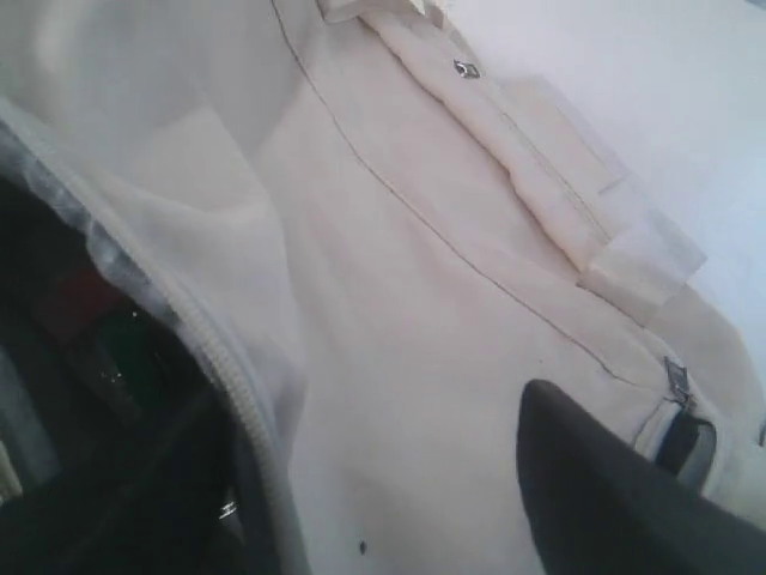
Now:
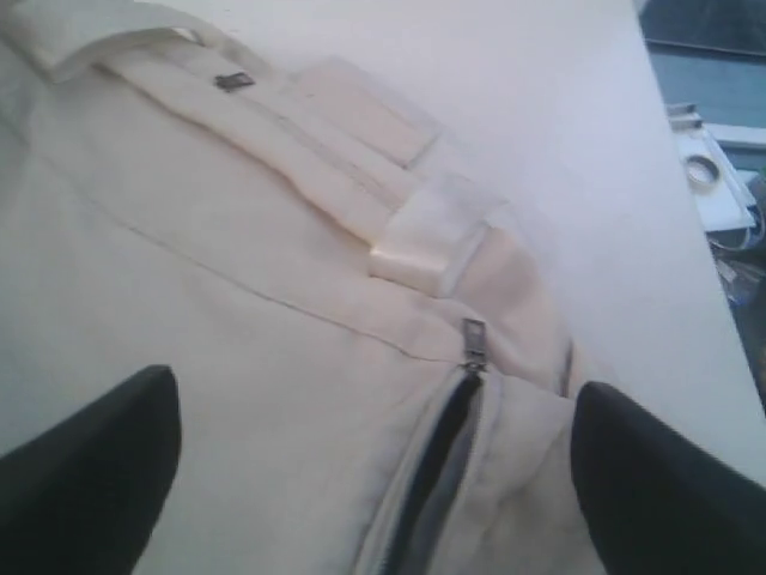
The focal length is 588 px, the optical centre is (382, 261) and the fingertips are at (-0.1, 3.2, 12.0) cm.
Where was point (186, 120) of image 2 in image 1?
[425, 90]
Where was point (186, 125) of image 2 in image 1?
[424, 94]
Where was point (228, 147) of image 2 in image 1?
[457, 126]
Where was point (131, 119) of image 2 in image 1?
[380, 73]
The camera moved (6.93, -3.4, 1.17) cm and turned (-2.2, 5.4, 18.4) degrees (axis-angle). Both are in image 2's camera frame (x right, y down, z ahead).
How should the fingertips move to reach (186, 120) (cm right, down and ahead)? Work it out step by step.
In image 1: (425, 90)
Lens distortion: small
Without the rotation = (425, 90) rotated by (2.2, -5.4, -18.4) degrees = (310, 69)
Shift in x = 310 - 186 = 124 px
Pixels from centre = 310 - 382 = -72 px
Depth = (focal length * move right - pixels from centre * move ahead) / shift = (588 * 6.93 - (-72) * 1.17) / 124 = (4074.84 - (-84.24)) / 124 = 4159.08 / 124 = 33.5 cm
Right of the camera = (x - centre x) * depth / focal length = (186 - 382) * 33.5 / 588 = -11.2 cm
Down from the camera = (y - centre y) * depth / focal length = (120 - 261) * 33.5 / 588 = -8.0 cm
Offset = (right, down, depth) - fingertips = (-11.2, -8.0, 33.5) - (-0.1, 3.2, 12.0) = (-11.1, -11.2, 21.5) cm
Between the fingers? no
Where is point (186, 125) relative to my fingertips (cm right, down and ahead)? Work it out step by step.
In image 1: (424, 94)
Lens distortion: small
Without the rotation = (424, 94) rotated by (2.2, -5.4, -18.4) degrees = (310, 73)
Shift in x = 310 - 186 = 124 px
Pixels from centre = 310 - 382 = -72 px
Depth = (focal length * move right - pixels from centre * move ahead) / shift = (588 * 6.93 - (-72) * 1.17) / 124 = (4074.84 - (-84.24)) / 124 = 4159.08 / 124 = 33.5 cm
Right of the camera = (x - centre x) * depth / focal length = (186 - 382) * 33.5 / 588 = -11.2 cm
Down from the camera = (y - centre y) * depth / focal length = (125 - 261) * 33.5 / 588 = -7.7 cm
Offset = (right, down, depth) - fingertips = (-11.2, -7.7, 33.5) - (-0.1, 3.2, 12.0) = (-11.1, -10.9, 21.5) cm
Between the fingers? no
